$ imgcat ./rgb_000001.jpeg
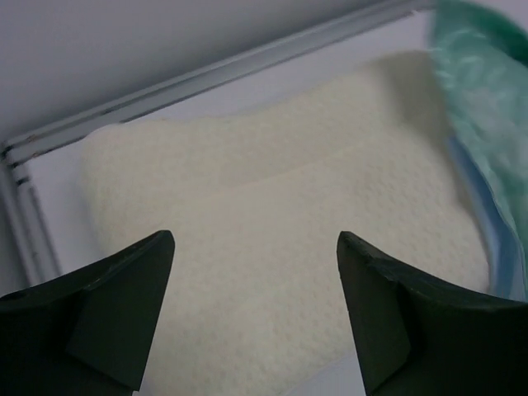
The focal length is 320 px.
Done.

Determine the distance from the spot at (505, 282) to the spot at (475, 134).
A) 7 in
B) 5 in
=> A
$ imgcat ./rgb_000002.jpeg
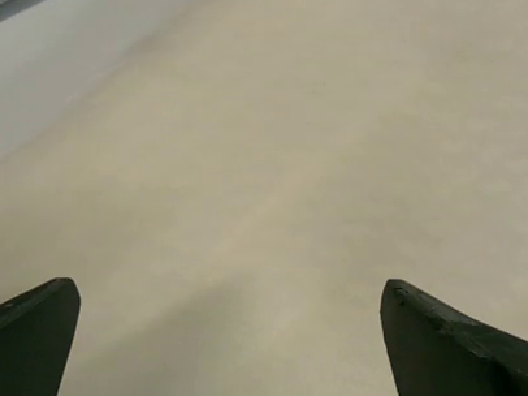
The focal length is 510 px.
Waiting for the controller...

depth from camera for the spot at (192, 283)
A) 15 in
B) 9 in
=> B
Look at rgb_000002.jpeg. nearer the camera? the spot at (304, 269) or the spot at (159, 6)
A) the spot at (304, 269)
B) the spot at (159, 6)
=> A
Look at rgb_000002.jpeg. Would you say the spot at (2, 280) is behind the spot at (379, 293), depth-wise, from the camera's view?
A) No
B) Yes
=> A
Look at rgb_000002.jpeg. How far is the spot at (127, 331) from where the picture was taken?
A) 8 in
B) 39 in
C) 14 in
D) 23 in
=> A
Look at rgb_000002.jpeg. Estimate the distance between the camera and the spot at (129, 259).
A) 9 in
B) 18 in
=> A
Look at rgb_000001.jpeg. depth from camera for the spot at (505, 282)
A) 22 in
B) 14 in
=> B
